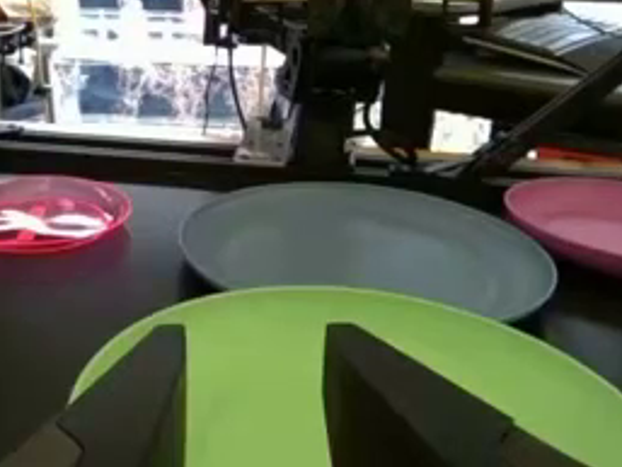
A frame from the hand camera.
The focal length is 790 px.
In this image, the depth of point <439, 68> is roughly 110.7 centimetres.
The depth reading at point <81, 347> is 45.9 centimetres.
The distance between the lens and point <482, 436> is 7.6 centimetres.
